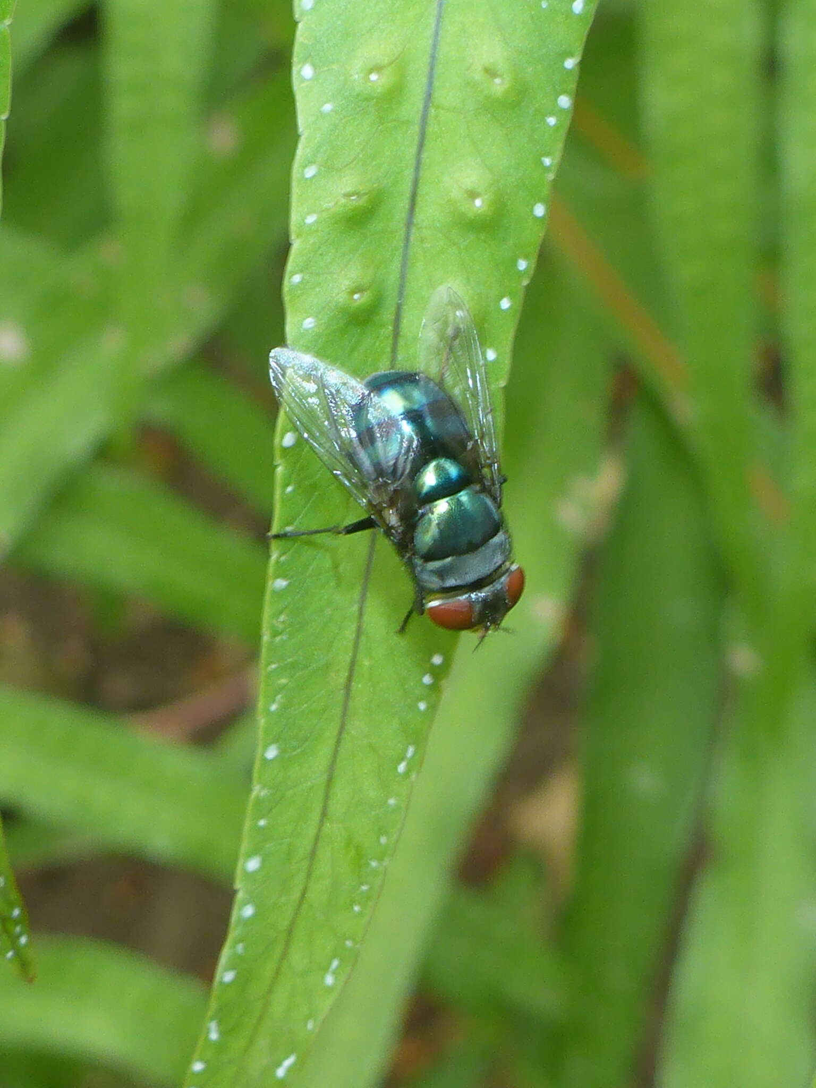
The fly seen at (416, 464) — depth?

62 mm

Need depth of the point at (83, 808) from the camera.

73 mm

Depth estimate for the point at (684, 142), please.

68 mm

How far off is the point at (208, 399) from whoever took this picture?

87 mm

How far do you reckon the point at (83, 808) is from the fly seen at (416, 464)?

23 mm

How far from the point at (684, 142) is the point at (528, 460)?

20 mm

